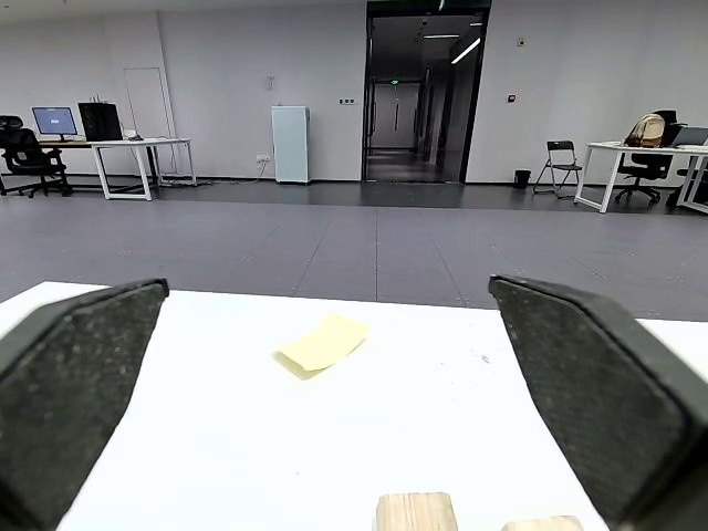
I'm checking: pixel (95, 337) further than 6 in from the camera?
No

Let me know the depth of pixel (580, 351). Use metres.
Maybe 0.064 m.

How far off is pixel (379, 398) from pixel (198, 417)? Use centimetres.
I get 13.5 cm.

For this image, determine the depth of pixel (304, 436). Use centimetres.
Looks like 23.0 cm.

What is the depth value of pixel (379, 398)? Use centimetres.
Depth: 26.3 cm.

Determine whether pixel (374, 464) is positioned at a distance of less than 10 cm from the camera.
No

